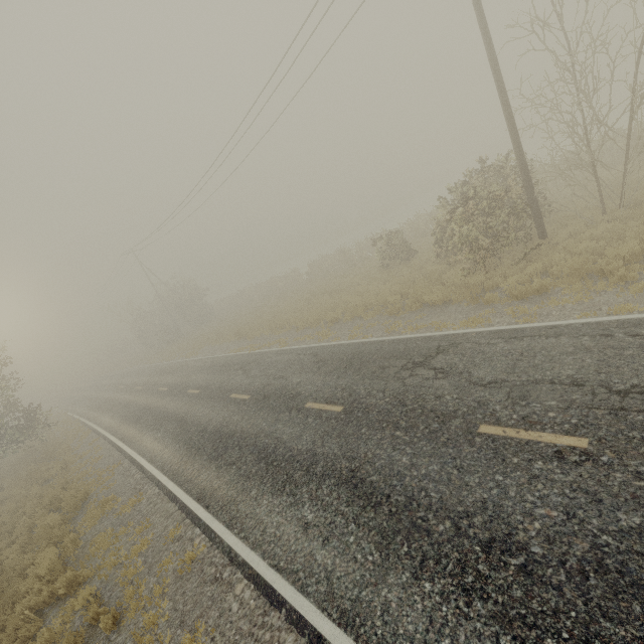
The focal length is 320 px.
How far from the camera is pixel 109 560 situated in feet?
25.8

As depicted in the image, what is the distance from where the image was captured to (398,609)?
394 centimetres

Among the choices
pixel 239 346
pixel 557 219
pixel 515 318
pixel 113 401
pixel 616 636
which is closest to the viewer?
pixel 616 636

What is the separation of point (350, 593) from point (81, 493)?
11.9 m

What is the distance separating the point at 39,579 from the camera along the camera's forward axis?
8.45 m

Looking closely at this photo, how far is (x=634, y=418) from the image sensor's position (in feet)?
14.8

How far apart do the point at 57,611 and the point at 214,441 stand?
4.76 m

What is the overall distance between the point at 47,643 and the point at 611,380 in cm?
1156

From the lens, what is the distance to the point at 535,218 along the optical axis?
11.7m

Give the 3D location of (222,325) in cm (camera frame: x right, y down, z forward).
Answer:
(-992, 35, 3222)

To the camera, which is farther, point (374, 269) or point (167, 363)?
point (167, 363)

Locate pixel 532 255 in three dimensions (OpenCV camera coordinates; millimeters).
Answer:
(7263, -2305, 11094)

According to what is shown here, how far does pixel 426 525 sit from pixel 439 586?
2.51 ft

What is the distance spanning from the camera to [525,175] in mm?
11297

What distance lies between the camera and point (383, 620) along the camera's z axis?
392cm

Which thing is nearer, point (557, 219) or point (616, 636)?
point (616, 636)

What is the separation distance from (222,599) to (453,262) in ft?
46.2

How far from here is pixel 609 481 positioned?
3988mm

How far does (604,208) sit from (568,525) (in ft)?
38.9

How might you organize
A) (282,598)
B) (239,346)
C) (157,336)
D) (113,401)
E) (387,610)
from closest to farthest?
(387,610) < (282,598) < (239,346) < (113,401) < (157,336)

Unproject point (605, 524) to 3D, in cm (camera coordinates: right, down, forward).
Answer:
(320, 229, 364)

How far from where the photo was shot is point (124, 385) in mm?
28125
